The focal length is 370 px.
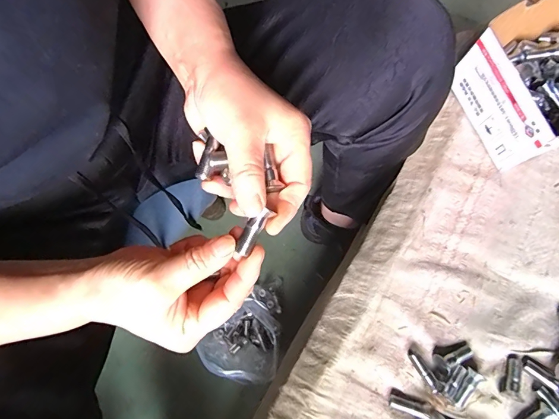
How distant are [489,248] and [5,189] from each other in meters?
0.440

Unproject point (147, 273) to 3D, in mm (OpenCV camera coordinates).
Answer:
(-80, 39, 226)

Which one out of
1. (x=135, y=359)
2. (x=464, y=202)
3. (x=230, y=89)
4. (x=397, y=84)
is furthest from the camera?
(x=135, y=359)

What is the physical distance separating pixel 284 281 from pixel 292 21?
1.469 ft

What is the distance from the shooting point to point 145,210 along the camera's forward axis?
50.1cm

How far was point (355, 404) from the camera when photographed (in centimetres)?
33.3

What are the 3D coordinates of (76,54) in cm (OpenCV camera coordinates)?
(-11.0, -8.4, 20.1)

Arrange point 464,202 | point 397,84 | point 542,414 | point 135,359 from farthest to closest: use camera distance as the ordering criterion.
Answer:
point 135,359
point 464,202
point 542,414
point 397,84

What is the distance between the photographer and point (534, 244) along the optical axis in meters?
0.387

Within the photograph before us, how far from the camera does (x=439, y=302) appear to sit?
364mm

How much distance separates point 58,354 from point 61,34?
25.6cm

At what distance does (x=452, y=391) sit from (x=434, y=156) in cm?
23.6

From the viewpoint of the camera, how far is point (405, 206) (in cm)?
39.5

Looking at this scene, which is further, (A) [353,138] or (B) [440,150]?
(B) [440,150]

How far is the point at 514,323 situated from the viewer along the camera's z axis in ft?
1.185

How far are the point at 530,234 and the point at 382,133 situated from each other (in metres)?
0.199

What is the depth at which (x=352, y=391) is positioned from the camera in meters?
0.335

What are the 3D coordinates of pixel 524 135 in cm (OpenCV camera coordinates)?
(24.0, -7.2, 35.8)

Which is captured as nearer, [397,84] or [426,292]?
[397,84]

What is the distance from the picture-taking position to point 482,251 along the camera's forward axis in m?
0.385

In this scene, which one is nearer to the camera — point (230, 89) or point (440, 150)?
point (230, 89)

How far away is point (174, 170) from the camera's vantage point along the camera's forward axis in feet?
1.448

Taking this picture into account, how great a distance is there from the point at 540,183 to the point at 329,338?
292 millimetres
